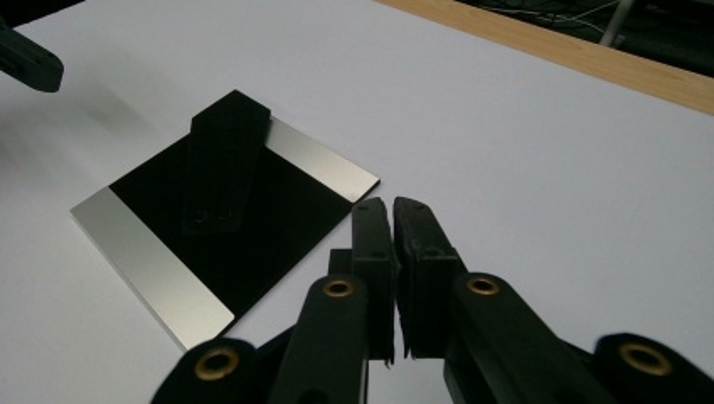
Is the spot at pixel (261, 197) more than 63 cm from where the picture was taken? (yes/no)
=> No
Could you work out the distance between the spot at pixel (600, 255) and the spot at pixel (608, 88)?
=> 17.9 cm
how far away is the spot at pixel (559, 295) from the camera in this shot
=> 20.7 cm
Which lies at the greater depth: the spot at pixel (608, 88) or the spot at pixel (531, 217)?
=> The spot at pixel (608, 88)
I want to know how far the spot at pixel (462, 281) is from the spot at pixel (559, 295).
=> 17.1 cm
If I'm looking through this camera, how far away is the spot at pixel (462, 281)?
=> 7.1 cm
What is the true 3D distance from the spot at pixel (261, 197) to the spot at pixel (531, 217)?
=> 18.3 cm
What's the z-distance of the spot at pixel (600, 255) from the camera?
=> 22.2 cm
